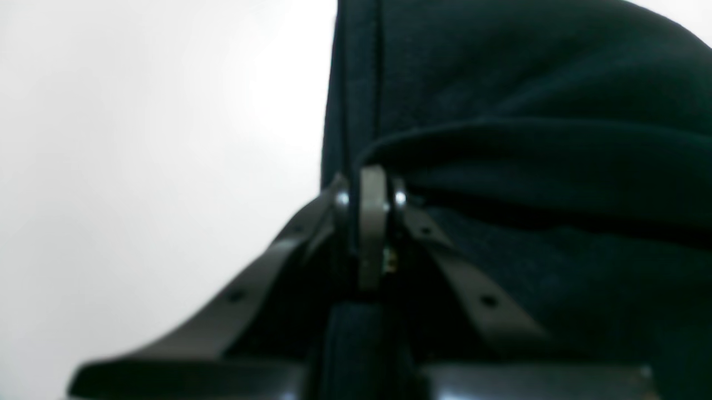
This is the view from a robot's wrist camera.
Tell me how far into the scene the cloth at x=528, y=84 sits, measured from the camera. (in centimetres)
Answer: 13.3
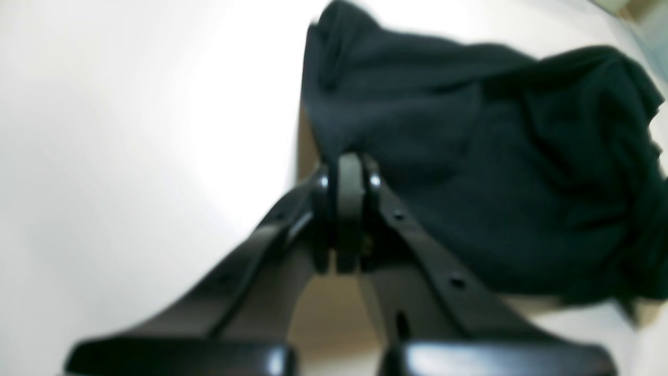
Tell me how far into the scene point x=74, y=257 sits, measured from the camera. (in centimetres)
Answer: 17.8
